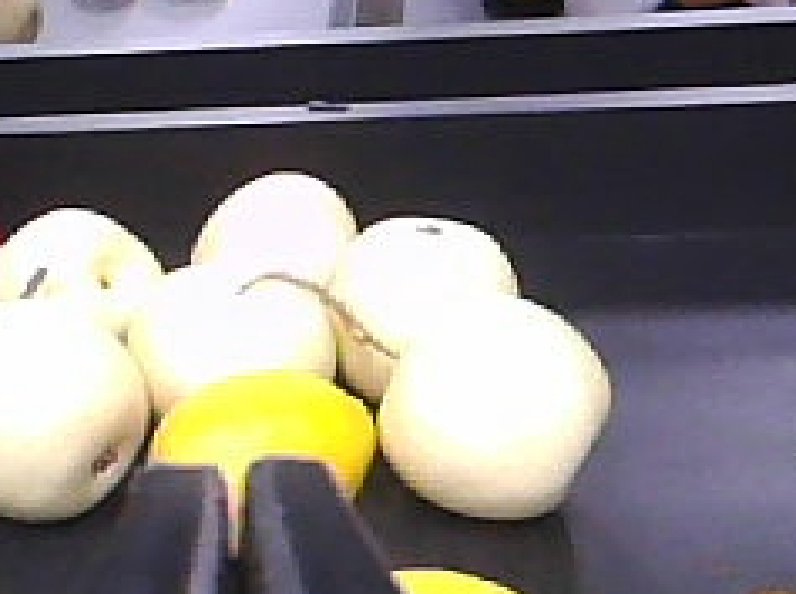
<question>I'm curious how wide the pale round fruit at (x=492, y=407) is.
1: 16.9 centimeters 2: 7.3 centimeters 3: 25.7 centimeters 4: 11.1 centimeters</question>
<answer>2</answer>
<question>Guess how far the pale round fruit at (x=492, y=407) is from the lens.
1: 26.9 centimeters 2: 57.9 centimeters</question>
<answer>2</answer>
